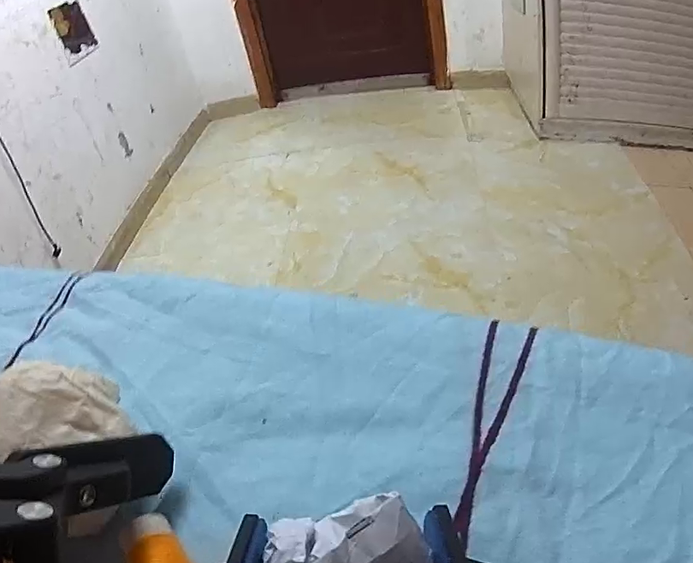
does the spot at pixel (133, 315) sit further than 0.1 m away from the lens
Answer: yes
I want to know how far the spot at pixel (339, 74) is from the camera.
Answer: about 2.43 m
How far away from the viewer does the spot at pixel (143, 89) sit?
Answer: about 1.93 m
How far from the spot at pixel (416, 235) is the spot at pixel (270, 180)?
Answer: about 0.66 m
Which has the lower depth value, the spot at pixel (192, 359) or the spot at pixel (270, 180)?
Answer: the spot at pixel (192, 359)
